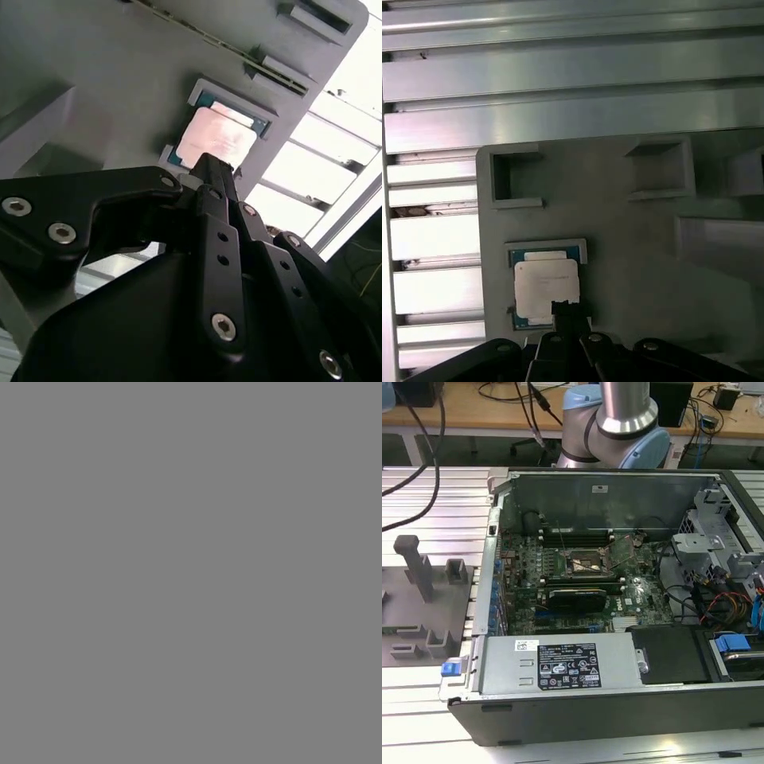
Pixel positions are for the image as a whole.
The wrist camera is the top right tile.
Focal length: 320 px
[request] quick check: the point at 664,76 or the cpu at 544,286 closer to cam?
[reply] The cpu at 544,286.
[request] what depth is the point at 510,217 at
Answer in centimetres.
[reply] 22.5 cm.
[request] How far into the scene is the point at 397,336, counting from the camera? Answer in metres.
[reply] 0.222 m.
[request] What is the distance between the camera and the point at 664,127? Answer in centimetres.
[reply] 24.2 cm.
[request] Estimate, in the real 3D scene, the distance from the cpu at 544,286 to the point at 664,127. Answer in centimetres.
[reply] 14.6 cm.
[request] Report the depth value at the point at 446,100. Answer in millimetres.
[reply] 233 mm.
